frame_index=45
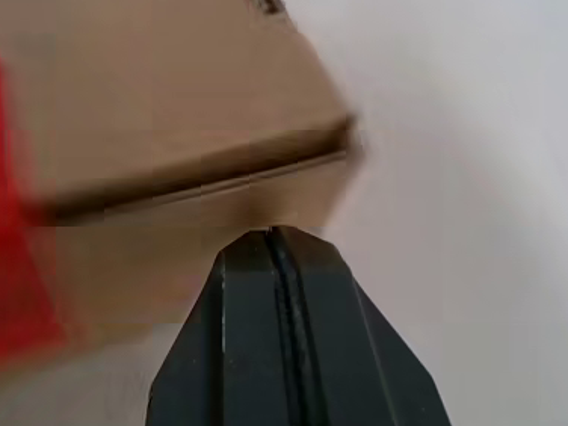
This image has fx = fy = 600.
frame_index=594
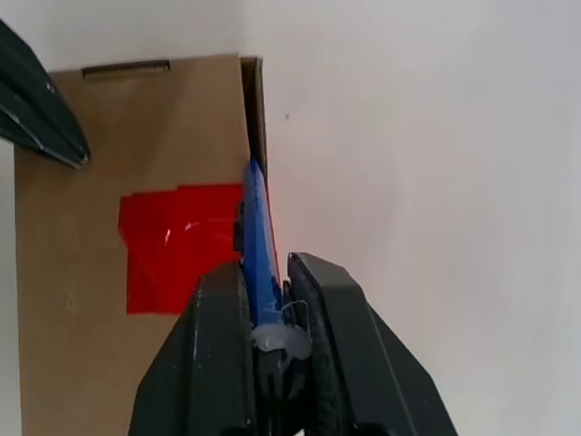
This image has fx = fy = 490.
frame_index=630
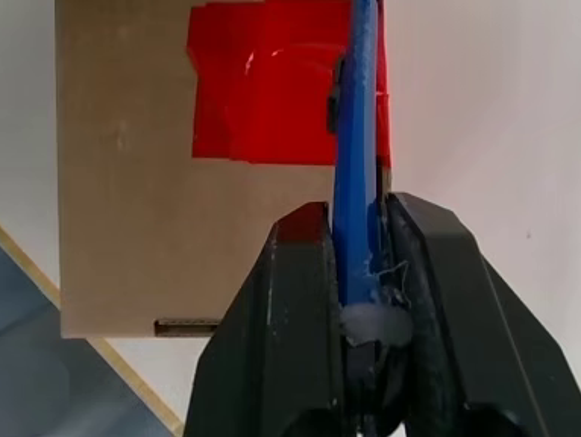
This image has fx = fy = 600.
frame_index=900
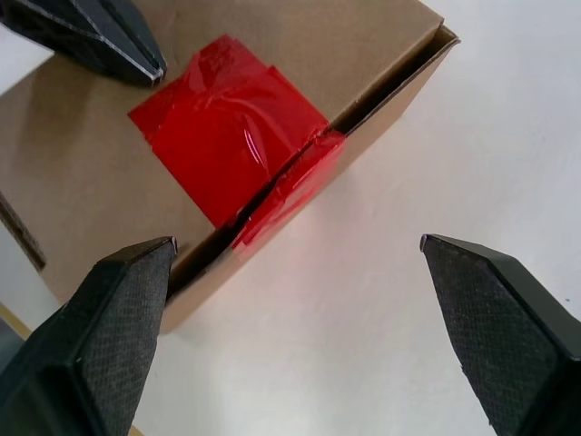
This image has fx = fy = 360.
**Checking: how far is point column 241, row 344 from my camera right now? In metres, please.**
~0.146 m

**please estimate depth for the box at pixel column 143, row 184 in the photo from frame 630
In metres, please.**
~0.144 m

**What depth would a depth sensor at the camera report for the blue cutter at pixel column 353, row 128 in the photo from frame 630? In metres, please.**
~0.095 m

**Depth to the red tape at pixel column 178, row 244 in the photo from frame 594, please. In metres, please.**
~0.143 m

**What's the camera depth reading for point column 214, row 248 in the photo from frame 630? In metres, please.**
~0.144 m

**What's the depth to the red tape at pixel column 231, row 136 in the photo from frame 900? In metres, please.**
~0.107 m

